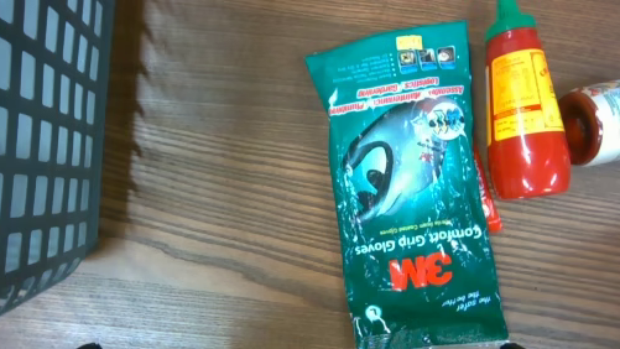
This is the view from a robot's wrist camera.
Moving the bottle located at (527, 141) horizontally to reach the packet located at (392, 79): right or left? Left
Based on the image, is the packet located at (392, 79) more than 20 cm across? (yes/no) No
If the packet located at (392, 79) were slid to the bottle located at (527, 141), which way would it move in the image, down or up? Down
